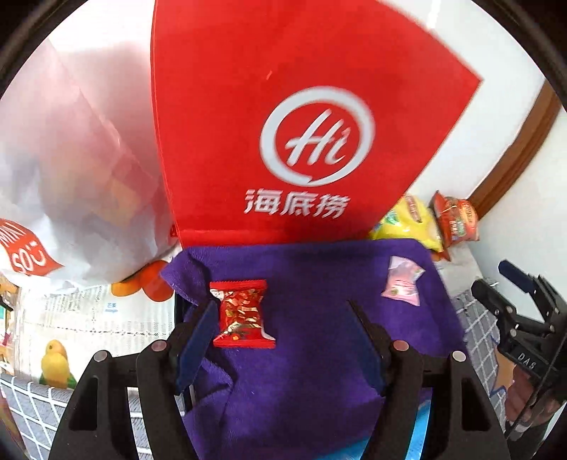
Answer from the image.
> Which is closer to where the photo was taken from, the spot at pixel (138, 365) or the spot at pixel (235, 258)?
The spot at pixel (138, 365)
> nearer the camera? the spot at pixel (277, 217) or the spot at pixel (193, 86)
The spot at pixel (193, 86)
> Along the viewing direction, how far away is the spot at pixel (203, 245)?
212 millimetres
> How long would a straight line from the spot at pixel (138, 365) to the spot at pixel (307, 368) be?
170 millimetres
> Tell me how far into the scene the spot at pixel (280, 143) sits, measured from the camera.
138 millimetres
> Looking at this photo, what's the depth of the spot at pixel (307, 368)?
188 millimetres
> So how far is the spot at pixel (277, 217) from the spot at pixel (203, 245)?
80 millimetres
